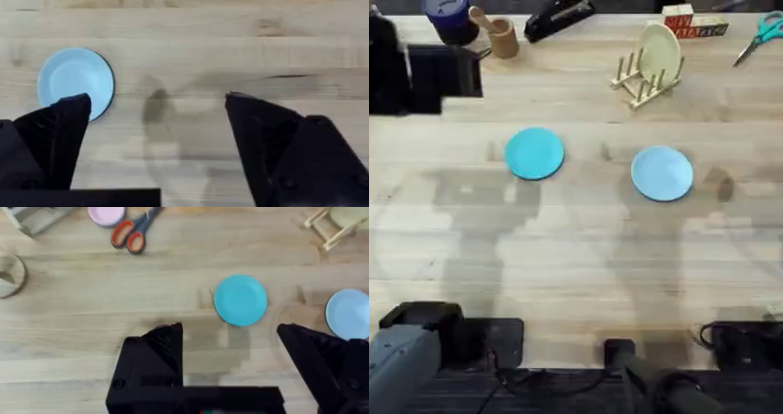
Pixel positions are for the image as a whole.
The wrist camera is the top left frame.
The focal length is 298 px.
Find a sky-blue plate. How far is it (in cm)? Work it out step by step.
Pixel: (76, 80)
Endpoints: (40, 70), (114, 92)
Span in the image = √((114 - 40)² + (92 - 70)²) = 77 px
Physical span ≈ 11.6 cm
Depth = focal length · physical span / span in the image = 298 · 11.6 / 77 = 44.9 cm
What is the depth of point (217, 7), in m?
0.441
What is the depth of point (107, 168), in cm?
43.6
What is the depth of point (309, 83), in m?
0.424
